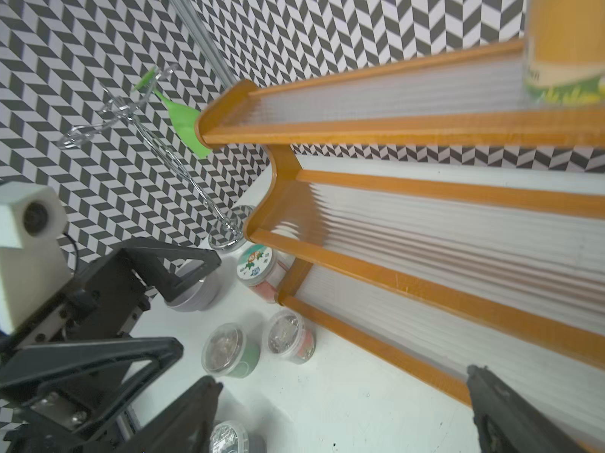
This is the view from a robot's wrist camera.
The point at (42, 354) is less than 7 centimetres from camera, true? True or false? False.
10 centimetres — is the point at (435, 290) closer than that to the camera? True or false? False.
Could you check which is nearer to the camera, the point at (338, 32) or the point at (202, 361)? point at (202, 361)
I need to know: is the point at (542, 373) nearer the camera than the point at (289, 208) is? True or false? True.
Using depth, how far is the point at (202, 361) from the point at (42, 354), in cm? Number only. 28.9
